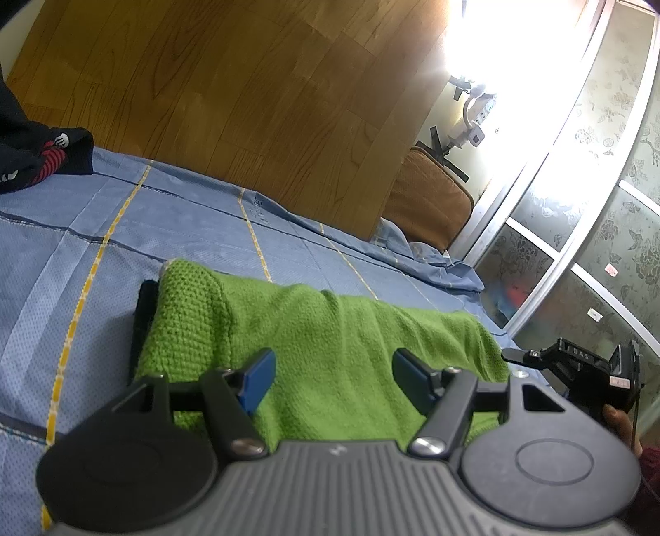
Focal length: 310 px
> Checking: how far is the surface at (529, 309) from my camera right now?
It's 0.693 m away.
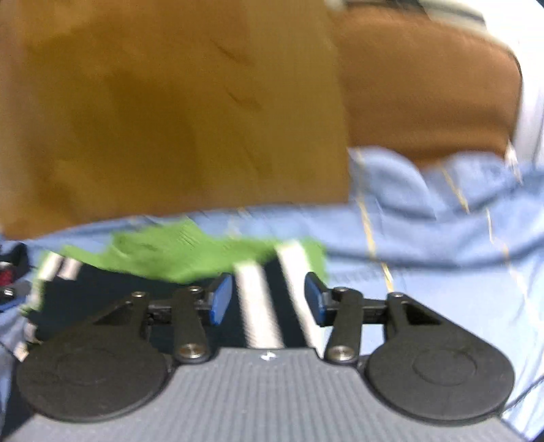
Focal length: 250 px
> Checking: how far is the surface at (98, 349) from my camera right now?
It's 0.052 m away.
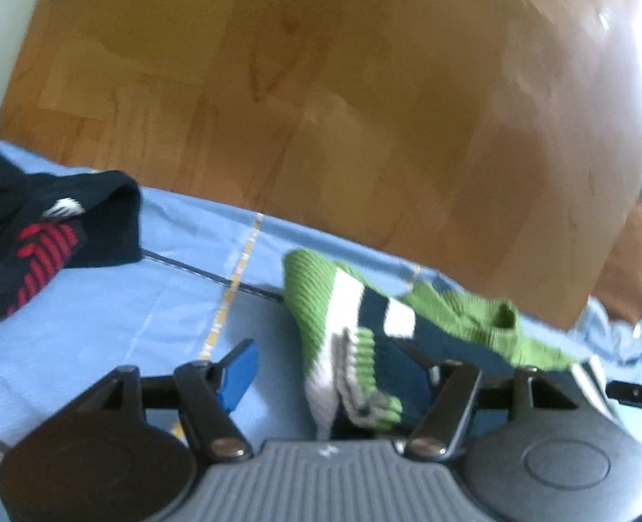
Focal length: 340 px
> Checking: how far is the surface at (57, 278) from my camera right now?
It's 0.160 m away.
